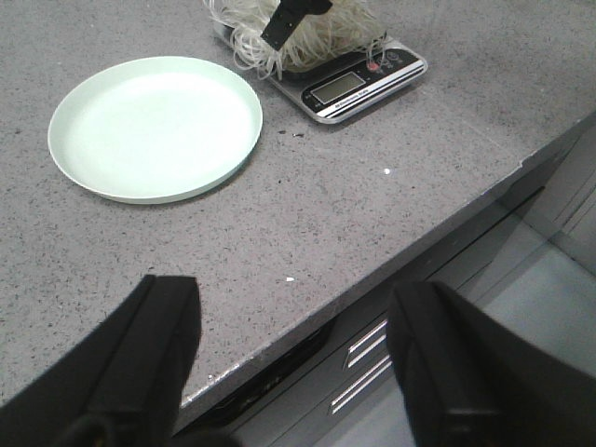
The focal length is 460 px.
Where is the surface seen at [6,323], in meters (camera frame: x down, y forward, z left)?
(0.081, 0.307, 0.196)

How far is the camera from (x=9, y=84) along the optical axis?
463 millimetres

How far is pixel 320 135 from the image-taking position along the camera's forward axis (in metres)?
0.428

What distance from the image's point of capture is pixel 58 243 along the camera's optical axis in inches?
13.66

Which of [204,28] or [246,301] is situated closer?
[246,301]

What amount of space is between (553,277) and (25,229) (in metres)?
1.376

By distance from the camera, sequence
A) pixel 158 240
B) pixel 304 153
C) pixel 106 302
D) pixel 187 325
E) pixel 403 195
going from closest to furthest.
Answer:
pixel 187 325 < pixel 106 302 < pixel 158 240 < pixel 403 195 < pixel 304 153

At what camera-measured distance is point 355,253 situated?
1.143 ft

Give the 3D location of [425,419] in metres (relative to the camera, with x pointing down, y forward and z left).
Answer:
(0.040, 0.084, -0.023)

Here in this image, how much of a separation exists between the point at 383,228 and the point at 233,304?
131mm

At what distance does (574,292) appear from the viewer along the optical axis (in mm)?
1304

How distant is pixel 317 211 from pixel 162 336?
28.9 centimetres

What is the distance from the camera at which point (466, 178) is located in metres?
0.401

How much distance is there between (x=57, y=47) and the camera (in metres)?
0.506

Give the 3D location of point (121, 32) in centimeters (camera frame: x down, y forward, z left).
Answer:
(-19.6, 52.8, 20.3)

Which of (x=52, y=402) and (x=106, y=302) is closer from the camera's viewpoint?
(x=52, y=402)

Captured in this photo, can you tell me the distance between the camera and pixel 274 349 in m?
0.310

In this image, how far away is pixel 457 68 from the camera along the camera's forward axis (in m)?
0.502

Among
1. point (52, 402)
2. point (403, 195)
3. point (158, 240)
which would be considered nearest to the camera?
point (52, 402)

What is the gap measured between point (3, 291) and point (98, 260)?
0.064 metres

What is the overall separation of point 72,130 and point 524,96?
441 mm

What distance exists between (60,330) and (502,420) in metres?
0.304

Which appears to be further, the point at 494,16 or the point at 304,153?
the point at 494,16
